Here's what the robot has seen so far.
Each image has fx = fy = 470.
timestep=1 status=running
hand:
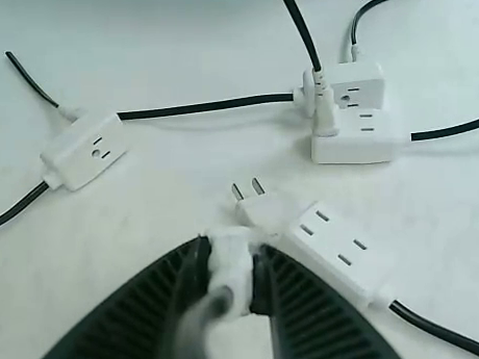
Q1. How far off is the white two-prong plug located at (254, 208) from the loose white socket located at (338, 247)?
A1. roughly 52 millimeters

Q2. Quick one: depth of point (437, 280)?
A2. Close to 216 millimeters.

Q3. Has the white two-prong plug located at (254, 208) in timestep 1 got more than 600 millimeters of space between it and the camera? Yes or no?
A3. No.

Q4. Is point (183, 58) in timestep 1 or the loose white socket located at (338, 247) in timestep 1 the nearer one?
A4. That would be the loose white socket located at (338, 247) in timestep 1.

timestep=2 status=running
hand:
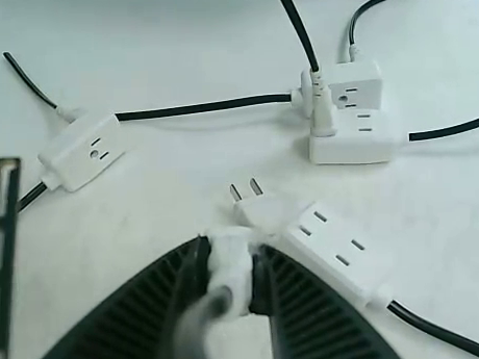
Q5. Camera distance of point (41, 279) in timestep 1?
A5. 245 millimeters from the camera.

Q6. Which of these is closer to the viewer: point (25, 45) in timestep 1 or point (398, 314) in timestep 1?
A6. Point (398, 314) in timestep 1 is nearer the lens.

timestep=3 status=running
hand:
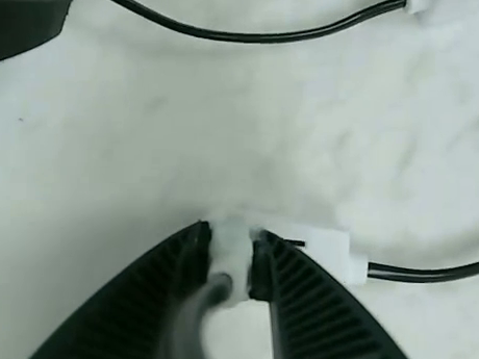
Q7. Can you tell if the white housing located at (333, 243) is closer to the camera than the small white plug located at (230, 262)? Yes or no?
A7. No.

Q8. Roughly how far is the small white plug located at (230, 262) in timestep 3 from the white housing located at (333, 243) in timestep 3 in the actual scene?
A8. I'd say 47 millimeters.

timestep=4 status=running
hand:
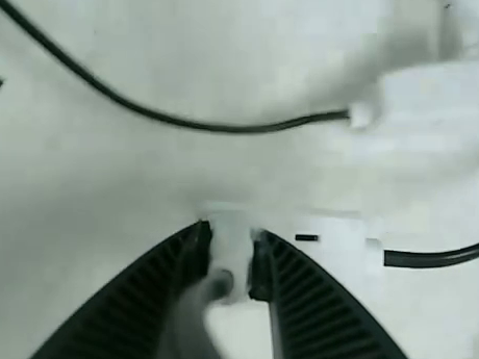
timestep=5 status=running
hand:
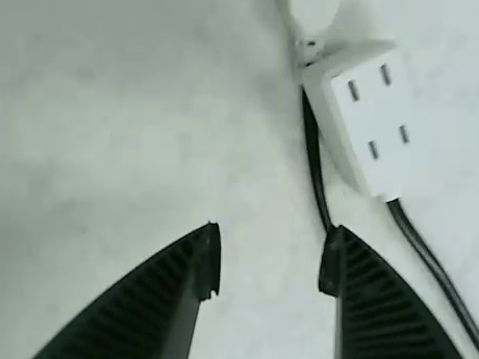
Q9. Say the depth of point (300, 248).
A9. Maybe 182 millimeters.

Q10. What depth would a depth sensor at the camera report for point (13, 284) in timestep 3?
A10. Approximately 168 millimeters.

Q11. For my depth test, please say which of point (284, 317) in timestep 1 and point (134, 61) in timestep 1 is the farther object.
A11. I'd go with point (134, 61) in timestep 1.

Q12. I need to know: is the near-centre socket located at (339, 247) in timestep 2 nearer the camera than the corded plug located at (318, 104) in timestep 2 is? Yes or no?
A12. Yes.

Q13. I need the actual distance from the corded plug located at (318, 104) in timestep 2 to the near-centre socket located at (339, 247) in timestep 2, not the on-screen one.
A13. Looks like 83 millimeters.

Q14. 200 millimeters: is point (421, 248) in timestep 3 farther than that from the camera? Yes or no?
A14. No.

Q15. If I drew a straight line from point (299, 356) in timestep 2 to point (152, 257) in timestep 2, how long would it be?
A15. Estimated: 168 millimeters.

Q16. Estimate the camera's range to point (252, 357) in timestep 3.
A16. It's 160 millimeters away.

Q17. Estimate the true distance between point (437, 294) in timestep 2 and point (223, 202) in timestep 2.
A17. About 120 millimeters.

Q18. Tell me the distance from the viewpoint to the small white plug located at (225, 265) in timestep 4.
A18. It's about 127 millimeters away.

